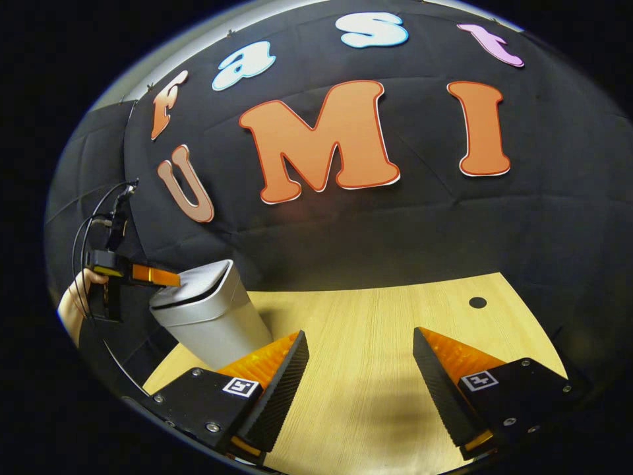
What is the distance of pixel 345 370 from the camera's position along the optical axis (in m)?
0.38

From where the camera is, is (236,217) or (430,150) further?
(236,217)

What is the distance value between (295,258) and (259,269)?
0.15 meters

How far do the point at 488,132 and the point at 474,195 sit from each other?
199mm

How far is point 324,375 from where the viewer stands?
0.38m

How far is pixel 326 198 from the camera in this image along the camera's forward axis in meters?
0.52

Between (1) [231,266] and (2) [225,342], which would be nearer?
(2) [225,342]

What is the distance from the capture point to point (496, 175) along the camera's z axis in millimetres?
371

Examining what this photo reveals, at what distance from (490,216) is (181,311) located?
0.78 metres

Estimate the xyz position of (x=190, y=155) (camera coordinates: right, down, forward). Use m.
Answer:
(-0.415, -0.292, 0.543)

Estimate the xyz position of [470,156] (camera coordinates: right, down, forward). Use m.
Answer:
(0.356, -0.228, 0.375)

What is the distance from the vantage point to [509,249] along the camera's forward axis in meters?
0.45

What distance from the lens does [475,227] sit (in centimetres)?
45.7

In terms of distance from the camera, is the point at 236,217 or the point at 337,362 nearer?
the point at 337,362

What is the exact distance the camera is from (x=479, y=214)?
0.44 meters

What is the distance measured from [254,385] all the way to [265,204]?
1.749 ft

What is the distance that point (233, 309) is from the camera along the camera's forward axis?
1.259 ft
